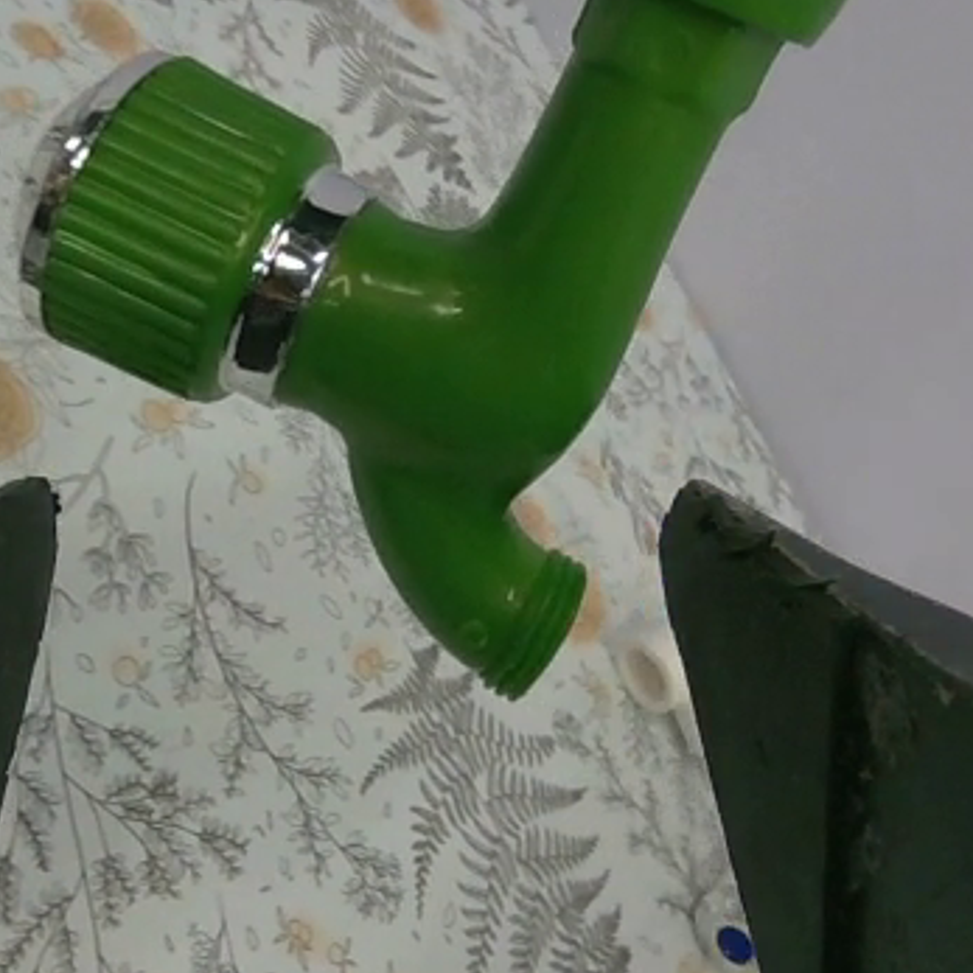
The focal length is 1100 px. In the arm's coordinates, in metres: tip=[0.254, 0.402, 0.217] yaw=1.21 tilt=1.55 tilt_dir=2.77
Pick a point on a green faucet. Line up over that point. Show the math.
Green faucet: at (461, 307)
Spot straight below the gripper: (355, 509)
Offset right in the image ≈ -0.014 m, after correcting for the viewing angle (in raw pixels, the point is right of the landing spot)
Offset up in the image ≈ 0.002 m
Image right, in the arm's axes = (cos(yaw), sin(yaw)) = (cos(1.21), sin(1.21)) = (0.353, 0.936)
Image up, in the arm's axes = (-sin(yaw), cos(yaw)) = (-0.936, 0.353)
Move = offset right × image right + offset up × image up = -0.014 × (0.353, 0.936) + 0.002 × (-0.936, 0.353) = (-0.007, -0.012) m
Goal = tip + move = (0.254, 0.402) + (-0.007, -0.012) = (0.247, 0.390) m
Distance to move = √((-0.007)² + (-0.012)²) = 0.014 m
Lined up before moving (within 0.02 m)? 0.014 < 0.02, so yes
